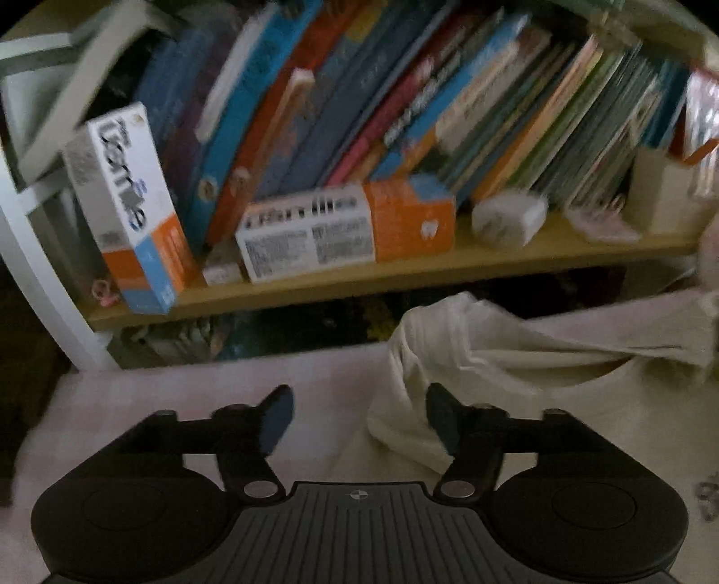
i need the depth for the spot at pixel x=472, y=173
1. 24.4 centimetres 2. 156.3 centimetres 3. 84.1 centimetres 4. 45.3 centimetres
1. 24.4 centimetres
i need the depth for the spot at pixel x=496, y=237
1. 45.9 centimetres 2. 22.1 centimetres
2. 22.1 centimetres
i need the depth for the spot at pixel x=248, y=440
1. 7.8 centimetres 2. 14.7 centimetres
1. 7.8 centimetres
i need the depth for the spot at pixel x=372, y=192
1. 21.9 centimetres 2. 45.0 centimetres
1. 21.9 centimetres
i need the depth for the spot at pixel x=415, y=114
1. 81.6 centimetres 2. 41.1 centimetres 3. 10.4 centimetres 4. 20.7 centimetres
4. 20.7 centimetres
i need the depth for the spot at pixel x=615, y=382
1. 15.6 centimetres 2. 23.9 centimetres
1. 15.6 centimetres
